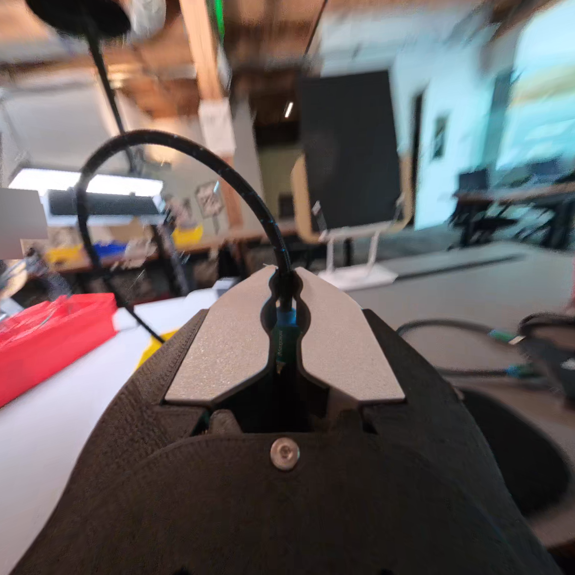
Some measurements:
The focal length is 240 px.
1. Does the spot at pixel [549, 5] sit beyond the 8 m mark from the camera? Answer yes or no.
No.
2. Find the depth of the spot at pixel [273, 333].
Roughly 0.14 m.
3. Depth to the red bin near [53, 336], please.
The red bin near [53, 336] sits about 0.50 m away.
